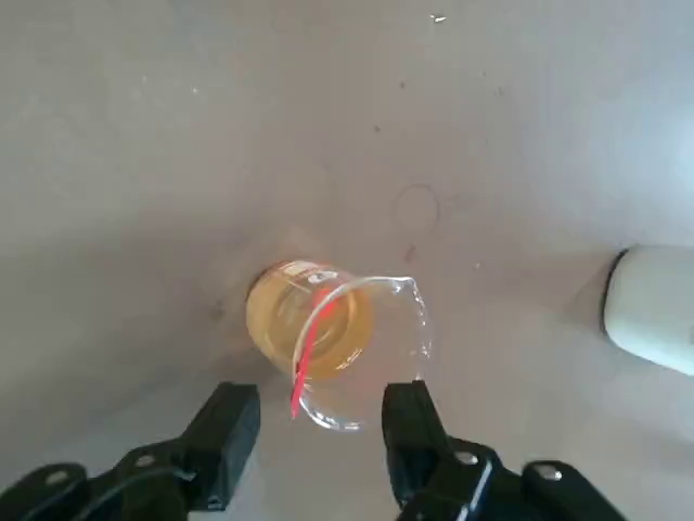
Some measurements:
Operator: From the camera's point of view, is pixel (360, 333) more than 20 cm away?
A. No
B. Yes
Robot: B
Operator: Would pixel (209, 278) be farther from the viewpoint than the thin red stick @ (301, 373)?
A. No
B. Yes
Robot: B
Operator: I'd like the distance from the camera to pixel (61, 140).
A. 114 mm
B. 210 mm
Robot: B
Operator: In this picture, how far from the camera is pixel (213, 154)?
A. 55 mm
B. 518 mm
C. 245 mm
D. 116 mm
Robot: C
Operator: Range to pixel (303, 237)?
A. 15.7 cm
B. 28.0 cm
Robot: B
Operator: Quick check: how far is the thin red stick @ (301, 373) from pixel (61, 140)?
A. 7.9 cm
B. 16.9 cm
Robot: B
